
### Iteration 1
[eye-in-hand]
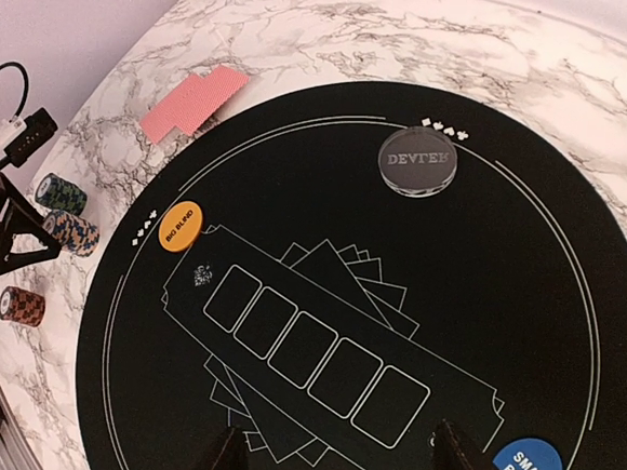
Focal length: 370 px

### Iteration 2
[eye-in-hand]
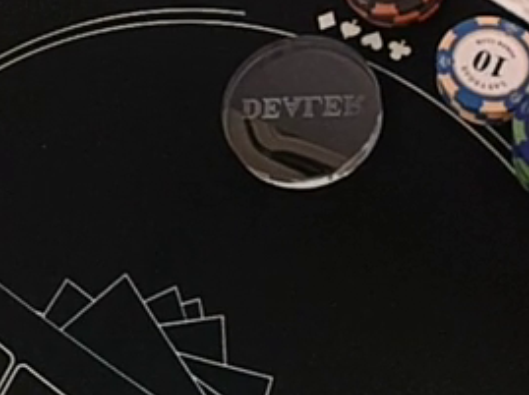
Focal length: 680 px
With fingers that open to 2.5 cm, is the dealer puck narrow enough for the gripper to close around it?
no
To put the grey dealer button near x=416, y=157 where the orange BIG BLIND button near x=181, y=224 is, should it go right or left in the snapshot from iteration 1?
left
